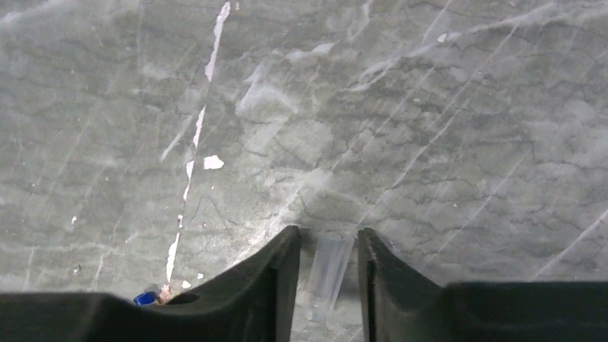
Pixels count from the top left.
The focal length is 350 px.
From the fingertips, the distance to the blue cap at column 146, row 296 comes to 3.6 in.
